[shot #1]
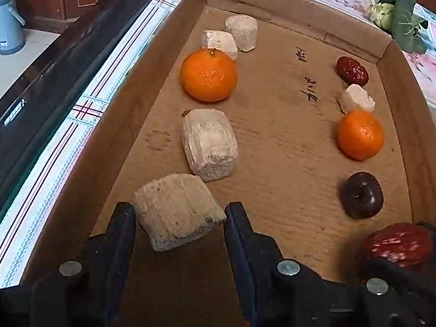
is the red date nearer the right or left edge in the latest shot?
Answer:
right
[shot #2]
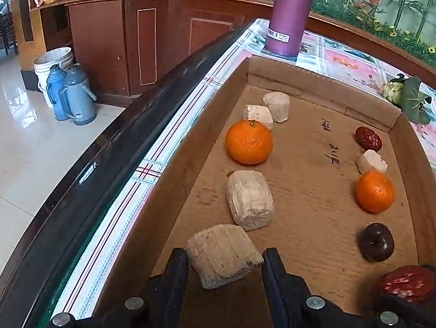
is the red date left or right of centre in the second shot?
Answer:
right
